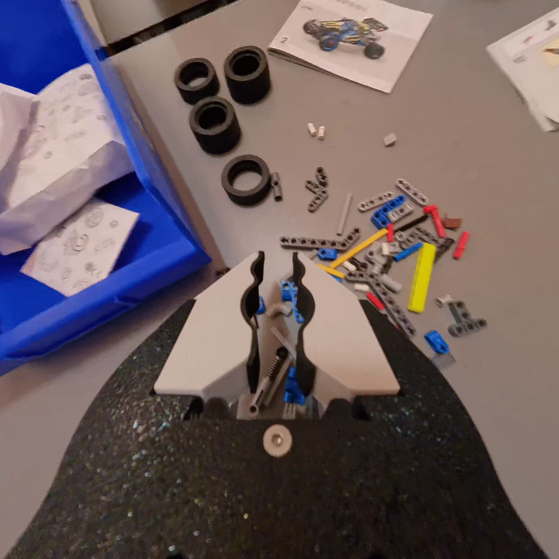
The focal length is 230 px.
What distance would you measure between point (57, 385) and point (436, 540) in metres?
0.260

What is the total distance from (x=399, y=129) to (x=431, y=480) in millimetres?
256

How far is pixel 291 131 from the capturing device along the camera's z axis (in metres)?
0.224

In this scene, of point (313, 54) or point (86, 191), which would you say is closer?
point (86, 191)

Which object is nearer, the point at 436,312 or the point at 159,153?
the point at 436,312

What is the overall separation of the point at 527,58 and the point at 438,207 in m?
0.166

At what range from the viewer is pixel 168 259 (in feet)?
0.496

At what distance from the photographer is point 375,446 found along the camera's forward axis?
0.162 ft

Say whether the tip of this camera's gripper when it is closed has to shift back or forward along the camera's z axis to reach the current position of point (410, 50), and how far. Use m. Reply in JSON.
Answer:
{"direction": "forward", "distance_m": 0.077}

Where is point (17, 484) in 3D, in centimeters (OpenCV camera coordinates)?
(-19.7, 15.4, 17.6)

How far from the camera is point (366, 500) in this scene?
0.138 feet

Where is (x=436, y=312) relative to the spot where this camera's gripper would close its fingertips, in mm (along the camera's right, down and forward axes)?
(119, 40, 26)

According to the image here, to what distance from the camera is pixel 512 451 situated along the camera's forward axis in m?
0.155

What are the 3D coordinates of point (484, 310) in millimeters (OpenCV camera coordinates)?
(154, 23, 176)

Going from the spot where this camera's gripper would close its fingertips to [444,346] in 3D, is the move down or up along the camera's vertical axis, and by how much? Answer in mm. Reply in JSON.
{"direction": "down", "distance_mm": 62}

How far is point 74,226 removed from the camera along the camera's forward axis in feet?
0.683

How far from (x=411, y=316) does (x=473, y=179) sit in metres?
0.130

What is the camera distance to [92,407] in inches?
2.50

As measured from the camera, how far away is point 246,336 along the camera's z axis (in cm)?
7.9

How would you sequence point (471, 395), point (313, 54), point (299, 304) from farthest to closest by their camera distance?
point (313, 54), point (471, 395), point (299, 304)

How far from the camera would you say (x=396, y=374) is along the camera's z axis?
0.222 ft

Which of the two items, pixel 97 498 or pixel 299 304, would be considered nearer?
pixel 97 498

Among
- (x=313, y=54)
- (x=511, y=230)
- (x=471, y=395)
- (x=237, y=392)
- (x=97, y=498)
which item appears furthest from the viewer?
(x=313, y=54)

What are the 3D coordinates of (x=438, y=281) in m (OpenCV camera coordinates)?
(0.124, 0.002, 0.183)

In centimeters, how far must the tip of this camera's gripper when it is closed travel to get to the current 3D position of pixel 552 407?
21.0

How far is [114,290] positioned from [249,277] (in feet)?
0.326

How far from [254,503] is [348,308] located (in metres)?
0.066
